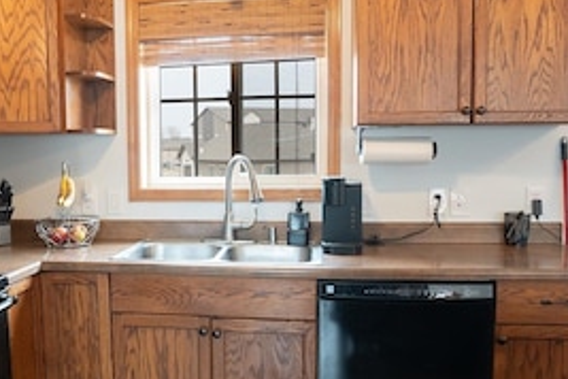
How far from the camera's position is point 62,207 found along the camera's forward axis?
2.83 m

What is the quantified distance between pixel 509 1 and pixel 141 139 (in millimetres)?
1681

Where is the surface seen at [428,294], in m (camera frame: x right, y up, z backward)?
(0.49, -0.37, -2.20)

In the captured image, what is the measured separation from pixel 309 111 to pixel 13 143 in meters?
1.49

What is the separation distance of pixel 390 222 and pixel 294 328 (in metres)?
0.82

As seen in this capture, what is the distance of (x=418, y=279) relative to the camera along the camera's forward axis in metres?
2.20

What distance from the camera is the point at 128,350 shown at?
7.52 feet

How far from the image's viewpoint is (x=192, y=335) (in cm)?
228

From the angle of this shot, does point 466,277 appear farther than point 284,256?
No

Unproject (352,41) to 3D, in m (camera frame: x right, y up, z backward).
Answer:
(0.28, 0.66, -2.77)

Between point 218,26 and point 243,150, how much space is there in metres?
0.60

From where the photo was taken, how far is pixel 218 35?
9.31ft

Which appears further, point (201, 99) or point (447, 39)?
point (201, 99)

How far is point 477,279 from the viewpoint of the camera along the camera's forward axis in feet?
7.28

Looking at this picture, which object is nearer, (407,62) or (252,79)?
(407,62)

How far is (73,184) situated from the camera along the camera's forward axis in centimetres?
286

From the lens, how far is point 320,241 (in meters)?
2.75

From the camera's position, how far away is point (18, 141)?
2879 millimetres

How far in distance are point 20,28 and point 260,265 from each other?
142 cm

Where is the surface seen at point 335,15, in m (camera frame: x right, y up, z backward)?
(0.21, 0.79, -2.82)

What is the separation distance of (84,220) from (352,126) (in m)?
1.31
